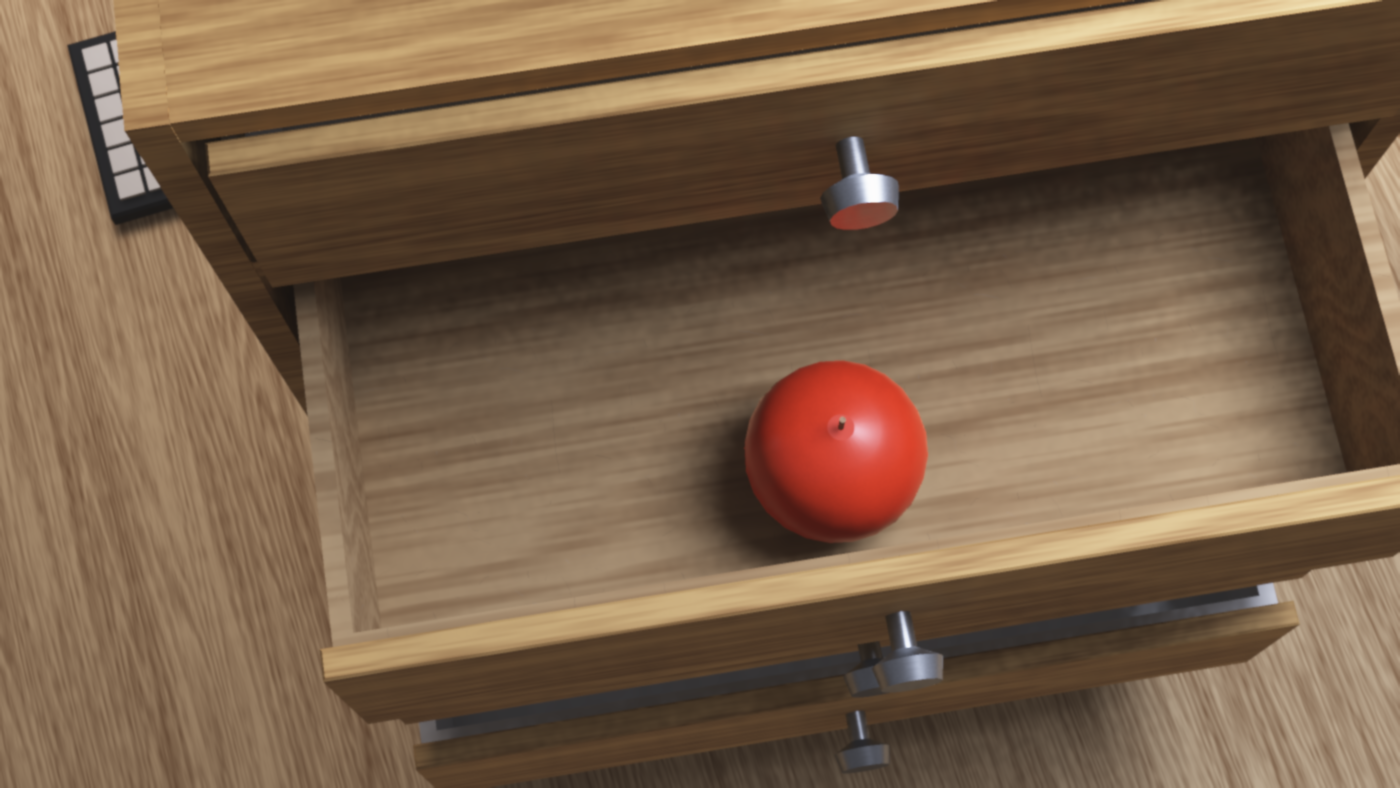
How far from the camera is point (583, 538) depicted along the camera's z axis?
0.84 metres

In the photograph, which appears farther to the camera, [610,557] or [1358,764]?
[1358,764]

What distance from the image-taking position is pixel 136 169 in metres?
1.29

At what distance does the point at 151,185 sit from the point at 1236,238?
71.3 cm

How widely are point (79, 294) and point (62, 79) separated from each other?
153 millimetres

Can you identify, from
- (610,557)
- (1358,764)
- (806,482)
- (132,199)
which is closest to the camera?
(806,482)

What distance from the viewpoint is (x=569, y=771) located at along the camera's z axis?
1042 mm

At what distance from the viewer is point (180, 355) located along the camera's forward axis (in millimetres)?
1268

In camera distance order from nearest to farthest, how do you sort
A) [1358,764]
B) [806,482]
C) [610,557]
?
[806,482] < [610,557] < [1358,764]

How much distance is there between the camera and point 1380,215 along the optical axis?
4.244ft

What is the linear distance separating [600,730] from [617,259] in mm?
232

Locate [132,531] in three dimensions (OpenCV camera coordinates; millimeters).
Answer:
(-347, 84, 1233)

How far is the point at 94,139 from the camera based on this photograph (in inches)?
51.10

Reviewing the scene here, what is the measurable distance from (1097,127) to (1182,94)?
33 mm

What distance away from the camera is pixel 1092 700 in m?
1.20

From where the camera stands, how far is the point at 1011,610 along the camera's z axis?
32.00 inches

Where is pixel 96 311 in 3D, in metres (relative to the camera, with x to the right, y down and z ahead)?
(-0.382, -0.052, 1.277)

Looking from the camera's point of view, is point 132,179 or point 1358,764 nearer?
point 1358,764

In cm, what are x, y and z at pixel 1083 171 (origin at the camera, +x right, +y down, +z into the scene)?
(17.0, -9.9, 89.2)

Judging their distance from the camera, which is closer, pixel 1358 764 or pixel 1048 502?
pixel 1048 502

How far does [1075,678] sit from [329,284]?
1.425 feet

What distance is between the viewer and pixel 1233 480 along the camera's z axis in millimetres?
849

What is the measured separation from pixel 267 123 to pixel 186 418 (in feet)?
2.10
